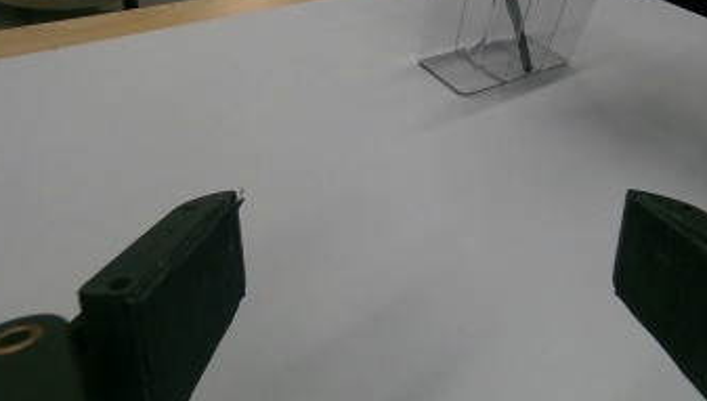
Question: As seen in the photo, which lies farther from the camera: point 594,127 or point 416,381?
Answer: point 594,127

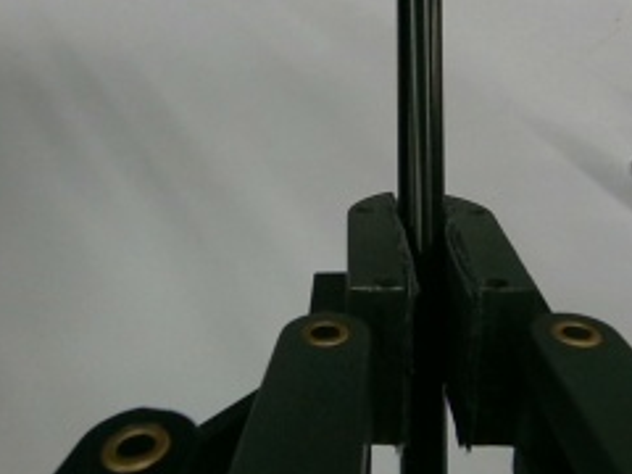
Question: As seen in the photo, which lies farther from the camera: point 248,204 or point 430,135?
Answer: point 248,204

